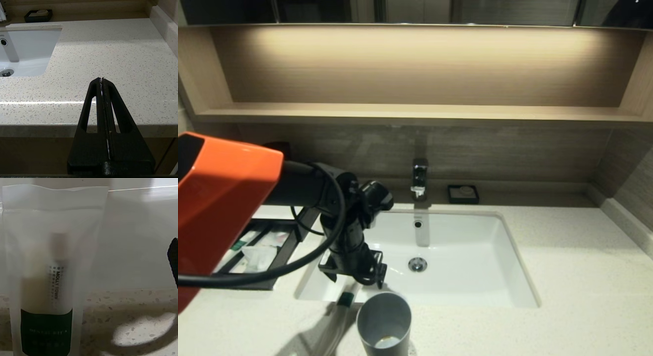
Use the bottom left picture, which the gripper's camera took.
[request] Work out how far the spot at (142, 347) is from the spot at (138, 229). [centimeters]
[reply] 8.7
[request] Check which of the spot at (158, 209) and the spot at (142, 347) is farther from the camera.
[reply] spot at (158, 209)
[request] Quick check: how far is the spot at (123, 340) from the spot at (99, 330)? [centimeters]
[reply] 1.5
